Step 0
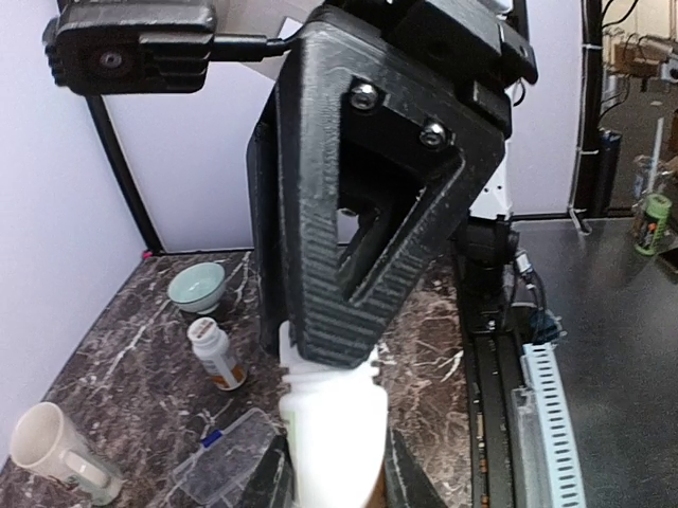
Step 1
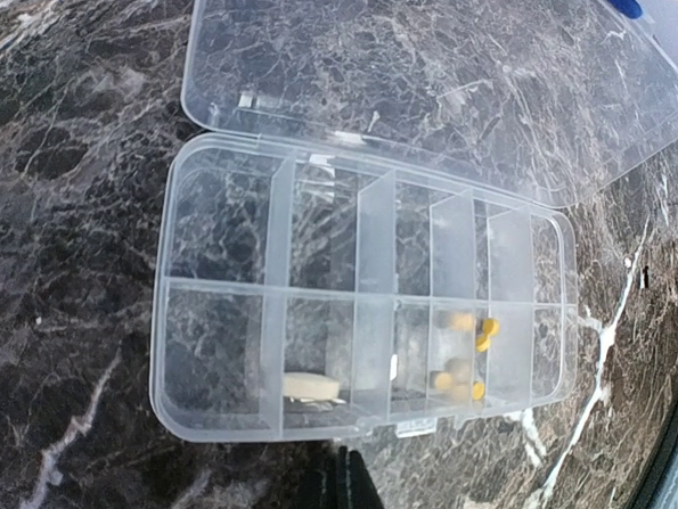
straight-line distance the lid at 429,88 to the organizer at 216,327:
11 cm.
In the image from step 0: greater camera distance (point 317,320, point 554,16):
Point 554,16.
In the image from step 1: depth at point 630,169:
19 cm.
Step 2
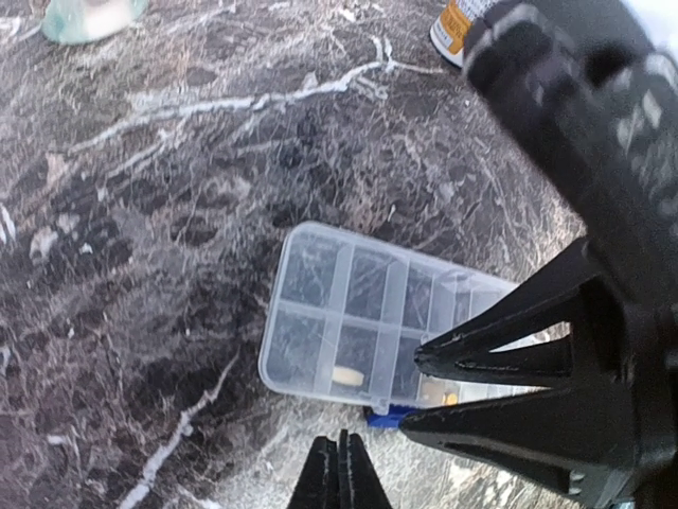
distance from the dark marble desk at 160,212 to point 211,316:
5 cm.
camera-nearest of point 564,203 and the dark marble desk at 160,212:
The dark marble desk at 160,212.
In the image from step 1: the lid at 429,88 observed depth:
13 cm.
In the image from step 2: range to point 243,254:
15 cm.
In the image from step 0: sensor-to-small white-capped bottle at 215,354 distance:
44 cm.
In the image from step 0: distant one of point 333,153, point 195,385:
Point 195,385.
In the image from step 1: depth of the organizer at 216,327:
9 cm.
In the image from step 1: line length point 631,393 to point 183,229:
22 cm.
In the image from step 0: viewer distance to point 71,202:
63 cm.
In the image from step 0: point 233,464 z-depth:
38 cm.
